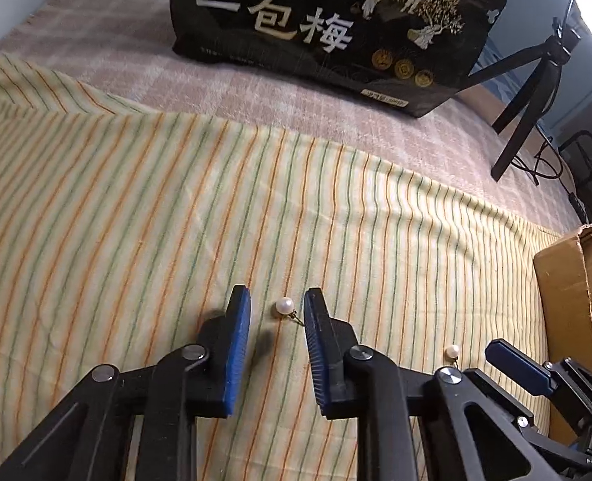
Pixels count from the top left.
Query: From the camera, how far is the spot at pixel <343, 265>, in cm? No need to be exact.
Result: Estimated at 16 cm.
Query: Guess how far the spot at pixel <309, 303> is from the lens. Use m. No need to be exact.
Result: I'd say 0.11 m.
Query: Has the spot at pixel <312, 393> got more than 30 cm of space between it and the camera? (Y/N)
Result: N.
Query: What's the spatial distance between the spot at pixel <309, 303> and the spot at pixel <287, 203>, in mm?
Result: I'd say 65 mm.
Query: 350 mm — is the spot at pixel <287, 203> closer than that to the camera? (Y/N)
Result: Y.
